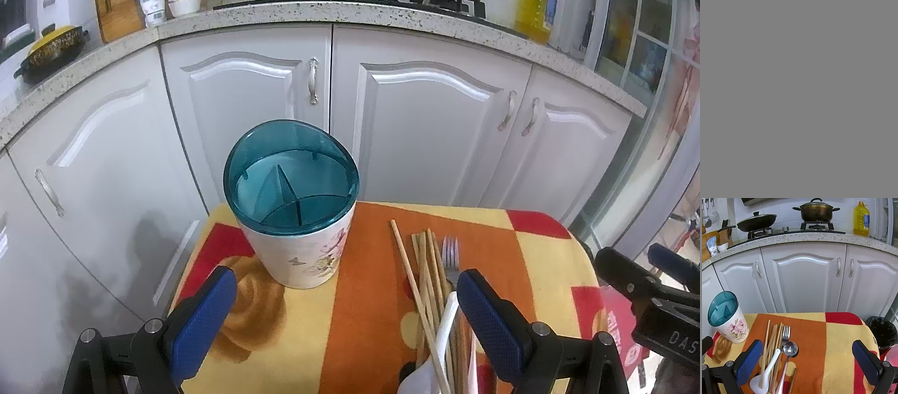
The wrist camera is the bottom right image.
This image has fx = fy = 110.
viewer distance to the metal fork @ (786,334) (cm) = 31.4
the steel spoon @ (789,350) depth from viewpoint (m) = 0.256
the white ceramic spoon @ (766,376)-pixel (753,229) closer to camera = white ceramic spoon @ (766,376)
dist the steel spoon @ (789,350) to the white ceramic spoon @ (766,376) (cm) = 9.8
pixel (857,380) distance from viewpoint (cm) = 17.4
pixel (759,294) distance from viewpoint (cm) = 72.4
